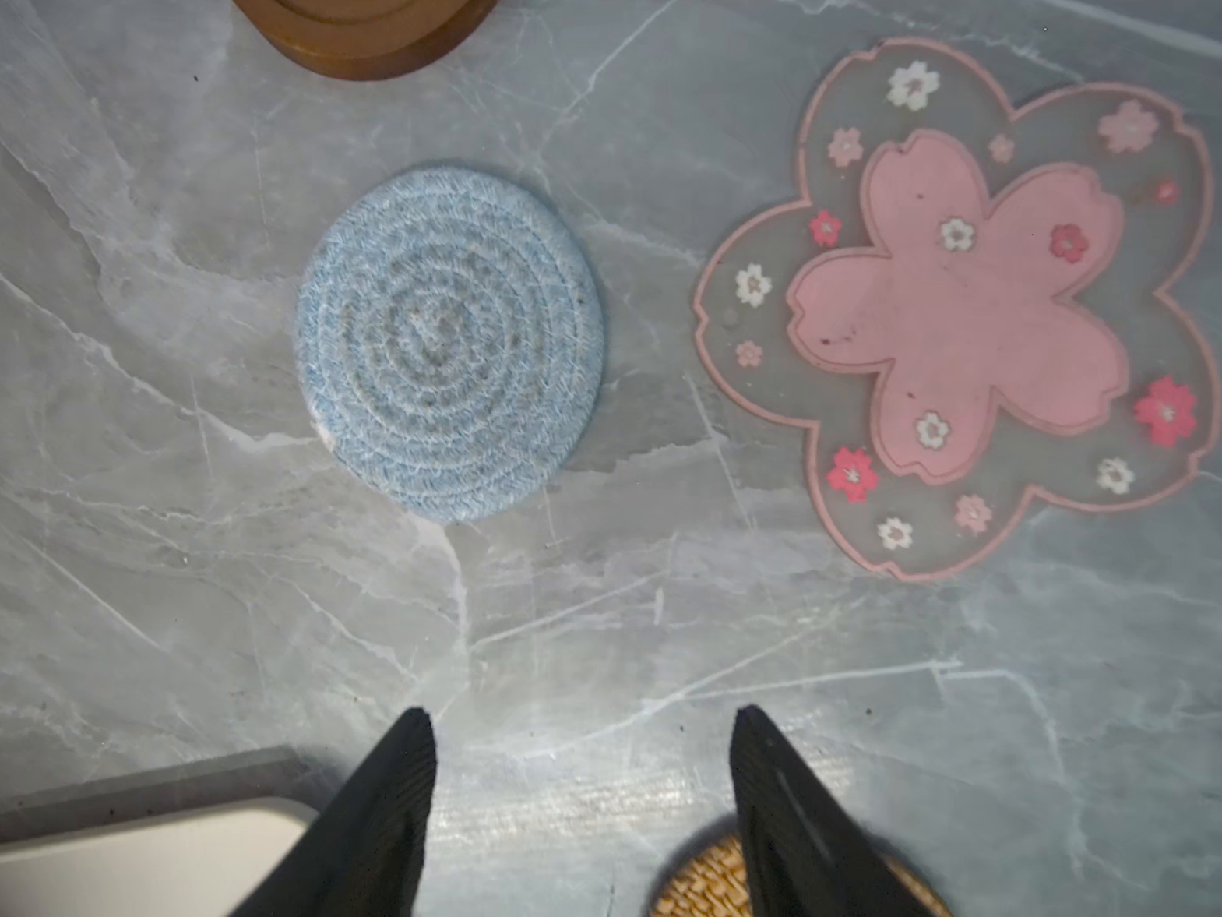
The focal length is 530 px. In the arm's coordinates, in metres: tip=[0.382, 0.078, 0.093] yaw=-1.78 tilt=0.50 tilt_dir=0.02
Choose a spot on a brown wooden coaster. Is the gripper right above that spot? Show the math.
Brown wooden coaster: pixel (346, 29)
Spot straight below the gripper: (604, 603)
Gap right in the picture ≈ -0.084 m
Gap up in the picture ≈ 0.178 m
Picture right, in the arm's axes = (cos(yaw), sin(yaw)) = (cos(-1.78), sin(-1.78)) = (-0.208, -0.978)
Picture up, in the arm's axes = (-sin(yaw), cos(yaw)) = (0.978, -0.208)
Move = gap right · picture right + gap up · picture up = -0.084 · (-0.208, -0.978) + 0.178 · (0.978, -0.208) = (0.192, 0.045) m
New position = tip + move = (0.382, 0.078) + (0.192, 0.045) = (0.574, 0.123) m
Length of the move = √(0.192² + 0.045²) = 0.197 m
Lined up (within 0.02 m)? 0.197 ≥ 0.02, so no
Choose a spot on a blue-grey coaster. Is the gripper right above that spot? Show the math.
Blue-grey coaster: pixel (451, 321)
Spot straight below the gripper: (604, 603)
Gap right in the picture ≈ -0.052 m
Gap up in the picture ≈ 0.089 m
Picture right, in the arm's axes = (cos(yaw), sin(yaw)) = (cos(-1.78), sin(-1.78)) = (-0.208, -0.978)
Picture up, in the arm's axes = (-sin(yaw), cos(yaw)) = (0.978, -0.208)
Move = gap right · picture right + gap up · picture up = -0.052 · (-0.208, -0.978) + 0.089 · (0.978, -0.208) = (0.098, 0.032) m
New position = tip + move = (0.382, 0.078) + (0.098, 0.032) = (0.480, 0.110) m
Length of the move = √(0.098² + 0.032²) = 0.103 m
Lined up (within 0.02 m)? 0.103 ≥ 0.02, so no
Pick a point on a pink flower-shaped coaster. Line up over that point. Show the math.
Pink flower-shaped coaster: pixel (938, 315)
Spot straight below the gripper: (604, 603)
Gap right in the picture ≈ 0.105 m
Gap up in the picture ≈ 0.088 m
Picture right, in the arm's axes = (cos(yaw), sin(yaw)) = (cos(-1.78), sin(-1.78)) = (-0.208, -0.978)
Picture up, in the arm's axes = (-sin(yaw), cos(yaw)) = (0.978, -0.208)
Move = gap right · picture right + gap up · picture up = 0.105 · (-0.208, -0.978) + 0.088 · (0.978, -0.208) = (0.064, -0.121) m
New position = tip + move = (0.382, 0.078) + (0.064, -0.121) = (0.446, -0.043) m
Length of the move = √(0.064² + (-0.121)²) = 0.137 m
Lined up to begin with (within 0.02 m)? 0.137 ≥ 0.02, so no
